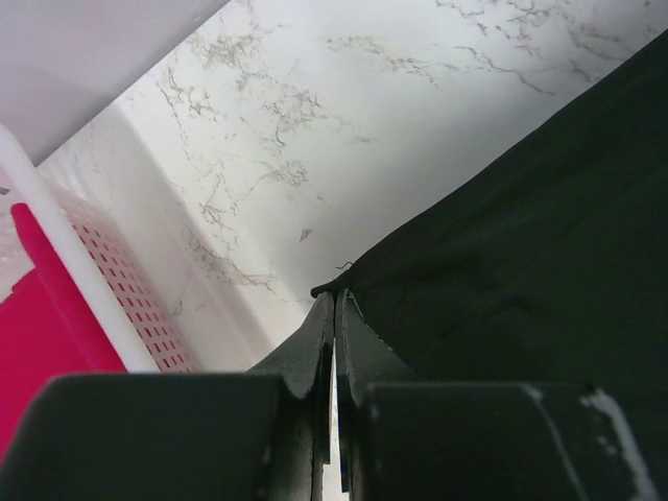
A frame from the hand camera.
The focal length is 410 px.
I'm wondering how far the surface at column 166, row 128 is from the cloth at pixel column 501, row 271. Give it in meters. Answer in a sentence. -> The 3D distance between the cloth at pixel column 501, row 271 and the surface at column 166, row 128 comes to 0.256 meters.
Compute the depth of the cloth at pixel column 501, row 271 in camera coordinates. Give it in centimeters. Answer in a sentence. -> The camera is separated from the cloth at pixel column 501, row 271 by 25.1 centimeters.
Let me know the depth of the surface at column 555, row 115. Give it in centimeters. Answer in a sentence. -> In camera coordinates, the surface at column 555, row 115 has a depth of 24.5 centimeters.
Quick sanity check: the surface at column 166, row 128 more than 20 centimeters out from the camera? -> Yes
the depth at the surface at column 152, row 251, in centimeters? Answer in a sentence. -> From the lens, the surface at column 152, row 251 is about 30.5 centimeters away.
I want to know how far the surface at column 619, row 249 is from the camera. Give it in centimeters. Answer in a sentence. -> Looking through the camera, the surface at column 619, row 249 is about 24.4 centimeters away.
